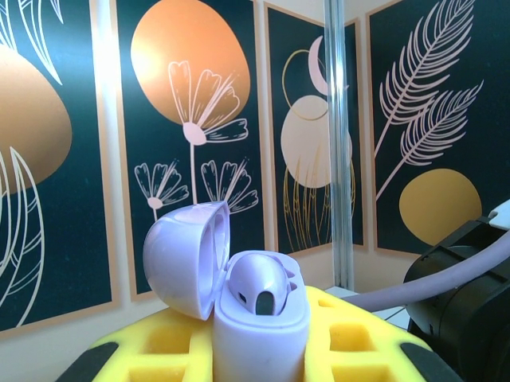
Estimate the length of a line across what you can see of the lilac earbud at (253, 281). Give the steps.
Actual span ≈ 1.3 cm
Endpoints: (230, 273), (287, 293)
Apparent span = sqrt((287 - 230)^2 + (293 - 273)^2) = 60 px
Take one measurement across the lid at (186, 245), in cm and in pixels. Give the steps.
Actual span ≈ 2.5 cm
Endpoints: (183, 313), (188, 206)
Apparent span = sqrt((188 - 183)^2 + (313 - 206)^2) = 107 px
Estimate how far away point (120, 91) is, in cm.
55.2
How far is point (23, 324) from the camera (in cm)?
47.1
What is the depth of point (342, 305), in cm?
7.7
